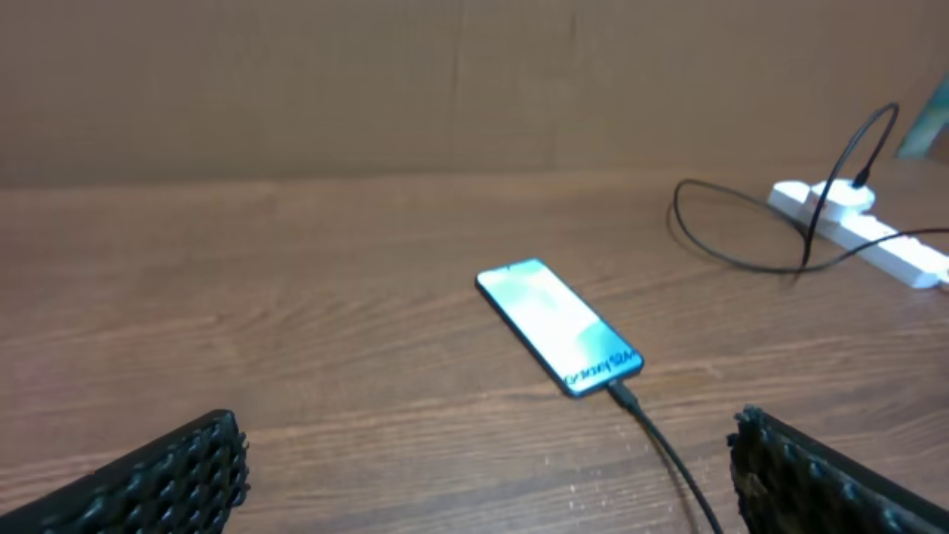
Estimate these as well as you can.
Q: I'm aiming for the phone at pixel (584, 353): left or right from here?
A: right
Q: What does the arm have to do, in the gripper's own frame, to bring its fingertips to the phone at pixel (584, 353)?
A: 3.4 inches right, then 6.3 inches down, then 9.7 inches forward.
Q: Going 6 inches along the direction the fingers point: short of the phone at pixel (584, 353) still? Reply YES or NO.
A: YES.
